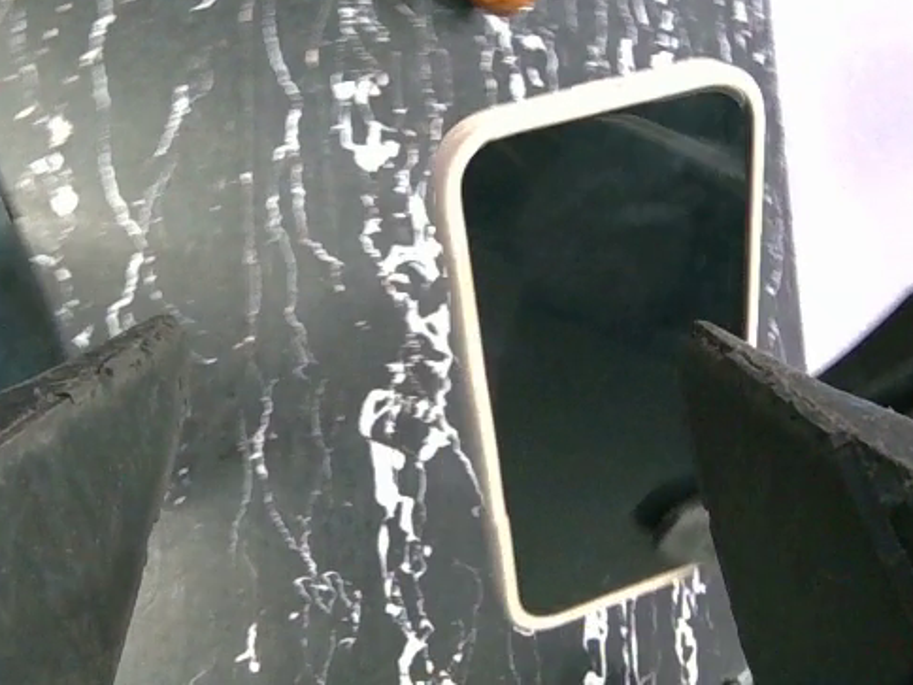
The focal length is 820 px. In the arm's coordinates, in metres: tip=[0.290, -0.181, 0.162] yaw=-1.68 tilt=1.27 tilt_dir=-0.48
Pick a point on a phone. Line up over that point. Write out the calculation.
Phone: at (600, 176)
Where the gripper would land: (62, 368)
Error right in the image ≈ 0.031 m
Error up in the image ≈ 0.034 m
Image right, in the arm's axes = (cos(yaw), sin(yaw)) = (cos(-1.68), sin(-1.68)) = (-0.109, -0.994)
Image up, in the arm's axes = (-sin(yaw), cos(yaw)) = (0.994, -0.109)
Move = error right × image right + error up × image up = 0.031 × (-0.109, -0.994) + 0.034 × (0.994, -0.109) = (0.030, -0.035) m
Target = tip + move = (0.290, -0.181) + (0.030, -0.035) = (0.320, -0.216) m
Length of the move = √(0.030² + (-0.035)²) = 0.046 m
Lined up already (within 0.02 m)? 0.046 ≥ 0.02, so no
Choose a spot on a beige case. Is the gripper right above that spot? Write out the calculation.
Beige case: at (695, 76)
Where the gripper would land: (62, 368)
Error right in the image ≈ 0.038 m
Error up in the image ≈ 0.054 m
Image right, in the arm's axes = (cos(yaw), sin(yaw)) = (cos(-1.68), sin(-1.68)) = (-0.109, -0.994)
Image up, in the arm's axes = (-sin(yaw), cos(yaw)) = (0.994, -0.109)
Move = error right × image right + error up × image up = 0.038 × (-0.109, -0.994) + 0.054 × (0.994, -0.109) = (0.050, -0.044) m
Target = tip + move = (0.290, -0.181) + (0.050, -0.044) = (0.340, -0.225) m
Length of the move = √(0.050² + (-0.044)²) = 0.067 m
Lined up (within 0.02 m)? 0.067 ≥ 0.02, so no
